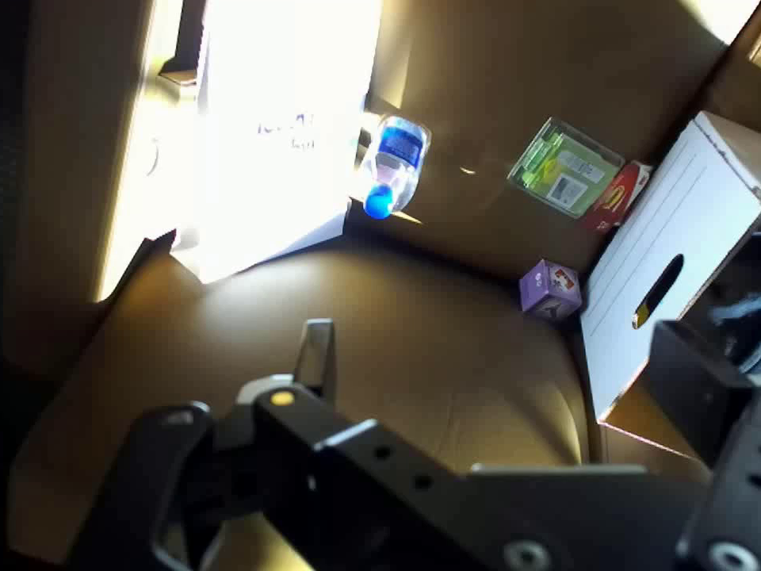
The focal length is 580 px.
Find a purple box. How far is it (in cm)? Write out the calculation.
Pixel: (551, 286)
Edges: (520, 280), (581, 301)
Apparent span = sqrt((581 - 520)^2 + (301 - 280)^2) = 65 px
True span ≈ 9.3 cm
Depth = focal length * true span / apparent span = 580 * 9.3 / 65 = 83.0 cm
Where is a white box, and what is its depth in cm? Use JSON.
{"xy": [730, 173], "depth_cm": 59.8}
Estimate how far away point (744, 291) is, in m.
0.628
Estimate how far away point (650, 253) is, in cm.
70.4
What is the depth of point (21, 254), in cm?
57.4
